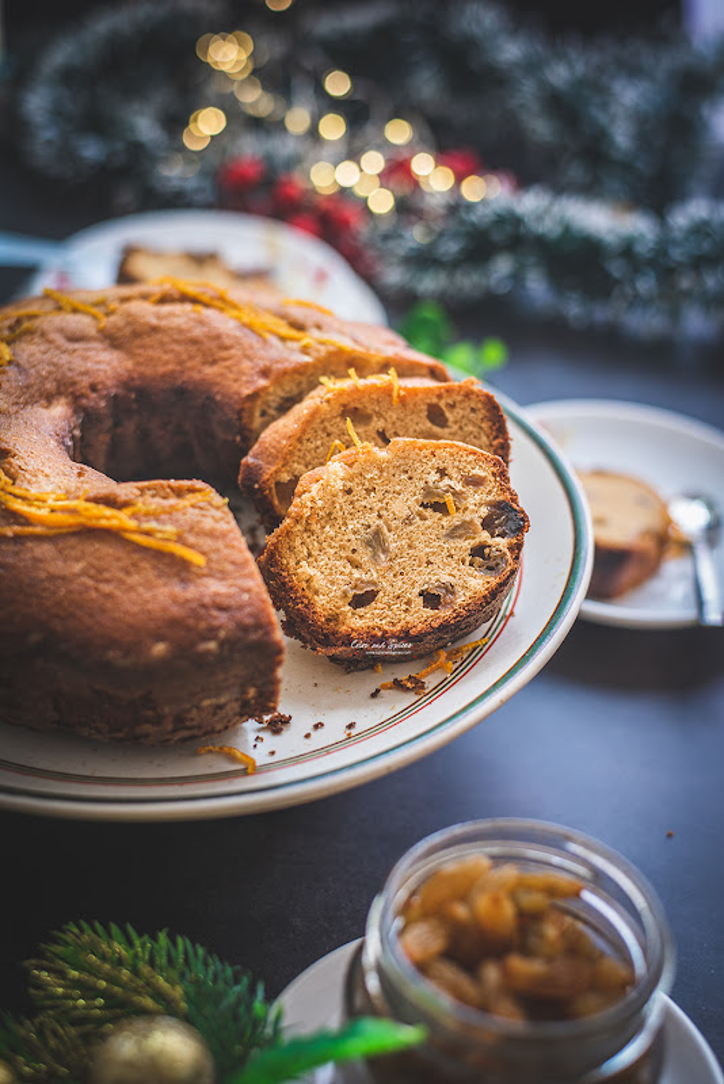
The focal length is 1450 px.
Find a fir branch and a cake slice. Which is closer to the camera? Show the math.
Fir branch: at (102, 976), depth ~ 38.5 cm
Cake slice: at (395, 549), depth ~ 45.8 cm
Compare the depths: 38.5 < 45.8
Closer to the camera: fir branch
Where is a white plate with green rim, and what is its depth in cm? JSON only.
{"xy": [228, 243], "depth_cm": 71.6}
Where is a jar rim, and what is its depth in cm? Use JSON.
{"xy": [585, 869], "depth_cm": 37.6}
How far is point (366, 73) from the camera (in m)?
0.910
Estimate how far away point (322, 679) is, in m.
0.444
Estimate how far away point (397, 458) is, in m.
0.470
